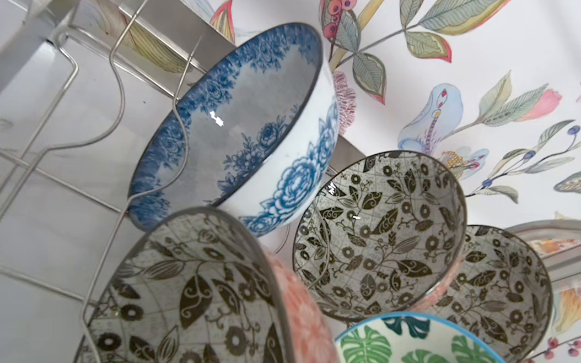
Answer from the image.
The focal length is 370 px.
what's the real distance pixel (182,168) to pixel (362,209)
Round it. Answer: 14 cm
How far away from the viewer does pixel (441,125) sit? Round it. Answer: 39 cm
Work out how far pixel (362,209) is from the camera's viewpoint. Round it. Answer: 28 cm
